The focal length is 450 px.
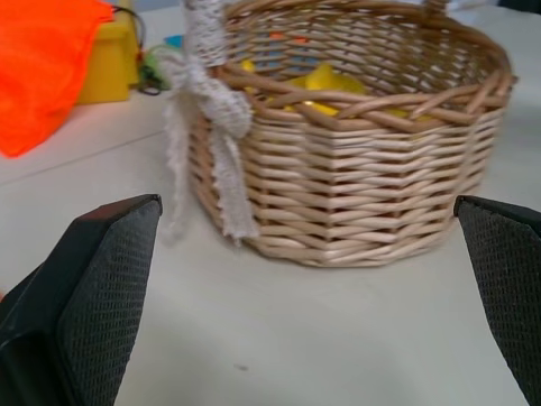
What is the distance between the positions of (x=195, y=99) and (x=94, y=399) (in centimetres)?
16.7

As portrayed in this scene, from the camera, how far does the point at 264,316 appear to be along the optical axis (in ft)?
0.720

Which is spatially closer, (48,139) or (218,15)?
(218,15)

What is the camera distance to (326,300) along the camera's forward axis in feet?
0.748

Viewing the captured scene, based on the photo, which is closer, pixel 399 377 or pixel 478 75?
pixel 399 377

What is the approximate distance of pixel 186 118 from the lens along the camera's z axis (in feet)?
0.747

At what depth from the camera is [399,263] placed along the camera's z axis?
0.819ft

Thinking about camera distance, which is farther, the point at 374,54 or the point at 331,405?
the point at 374,54

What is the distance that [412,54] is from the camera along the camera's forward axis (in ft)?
1.062

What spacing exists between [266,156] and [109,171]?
0.547ft

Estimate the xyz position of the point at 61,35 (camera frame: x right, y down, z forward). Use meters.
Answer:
(-0.183, -0.146, 0.374)

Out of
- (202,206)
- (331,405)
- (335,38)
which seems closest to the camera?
(331,405)

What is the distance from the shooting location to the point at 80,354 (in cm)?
6.4

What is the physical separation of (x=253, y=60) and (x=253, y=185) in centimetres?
15.6

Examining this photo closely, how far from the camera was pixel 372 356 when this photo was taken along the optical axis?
0.662ft

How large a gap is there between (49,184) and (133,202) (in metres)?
0.257

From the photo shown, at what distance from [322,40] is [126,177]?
18.8 centimetres

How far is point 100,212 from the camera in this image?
85mm

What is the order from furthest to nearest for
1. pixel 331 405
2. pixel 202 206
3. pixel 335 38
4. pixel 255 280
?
pixel 335 38 > pixel 202 206 > pixel 255 280 > pixel 331 405

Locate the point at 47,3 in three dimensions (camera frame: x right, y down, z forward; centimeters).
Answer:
(-20.1, -18.0, 38.4)

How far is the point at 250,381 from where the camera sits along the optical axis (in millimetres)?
192

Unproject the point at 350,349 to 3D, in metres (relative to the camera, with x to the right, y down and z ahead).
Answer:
(0.036, 0.067, 0.205)

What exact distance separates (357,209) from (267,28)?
183 mm
